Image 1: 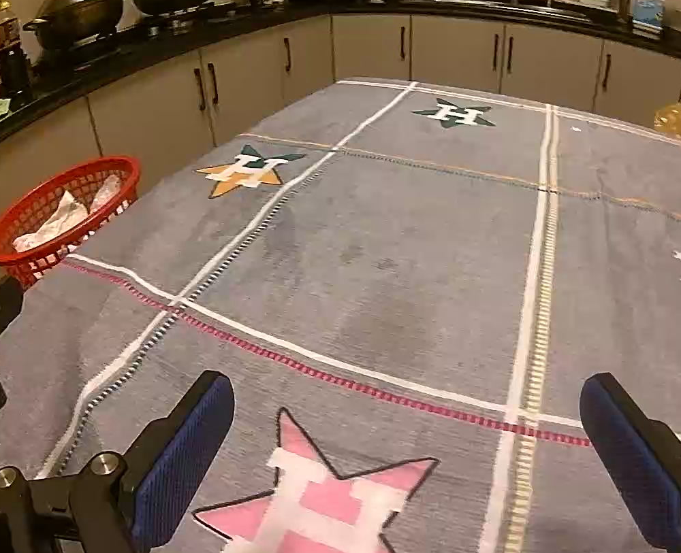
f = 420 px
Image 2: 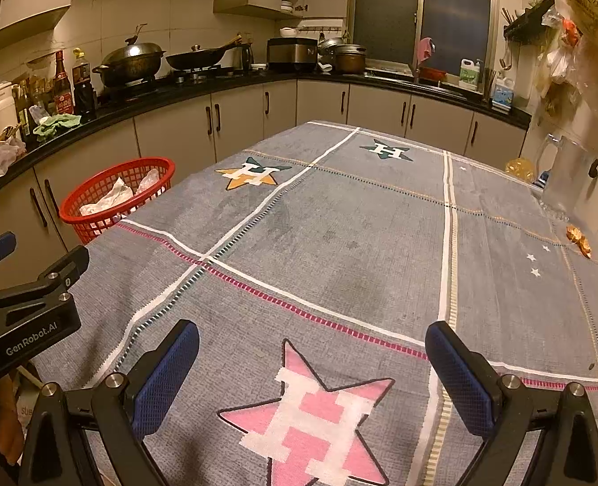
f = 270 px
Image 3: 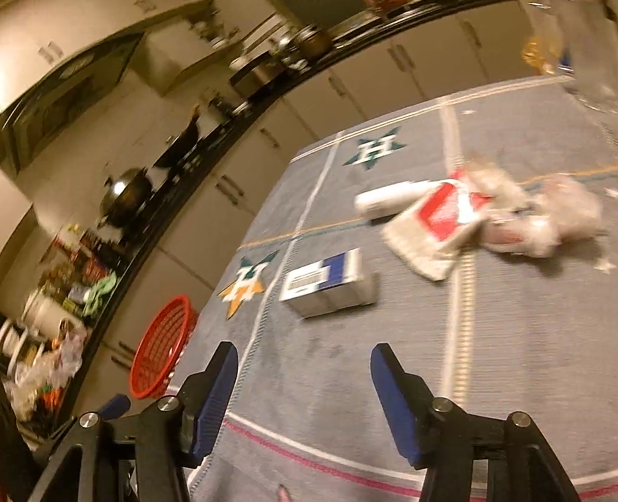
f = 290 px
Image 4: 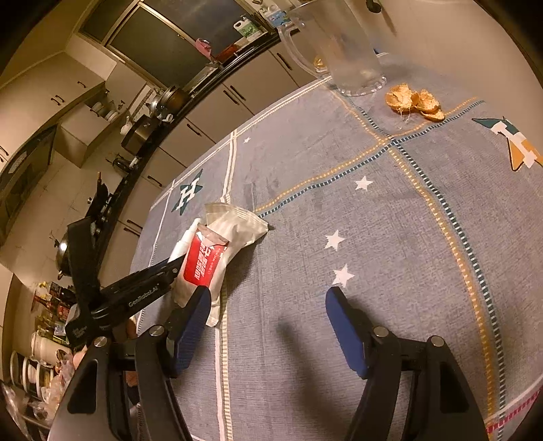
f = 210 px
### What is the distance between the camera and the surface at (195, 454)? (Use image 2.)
The depth is 0.108 m.

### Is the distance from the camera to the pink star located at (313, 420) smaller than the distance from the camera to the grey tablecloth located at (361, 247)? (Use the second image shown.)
yes

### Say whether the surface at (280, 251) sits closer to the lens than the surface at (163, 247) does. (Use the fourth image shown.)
yes

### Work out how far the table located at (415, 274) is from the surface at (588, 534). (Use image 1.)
That's roughly 0.182 m.

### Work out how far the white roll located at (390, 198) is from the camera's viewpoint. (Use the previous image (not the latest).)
Looks like 0.271 m.

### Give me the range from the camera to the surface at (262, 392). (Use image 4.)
Looks like 0.125 m.

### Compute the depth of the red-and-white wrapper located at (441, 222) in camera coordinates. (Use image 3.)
That's 0.211 m.

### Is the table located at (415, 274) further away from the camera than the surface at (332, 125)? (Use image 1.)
no

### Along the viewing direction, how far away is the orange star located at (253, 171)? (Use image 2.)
It's 0.377 m away.

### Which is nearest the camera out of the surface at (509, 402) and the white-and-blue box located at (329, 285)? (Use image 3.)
The surface at (509, 402) is nearer.

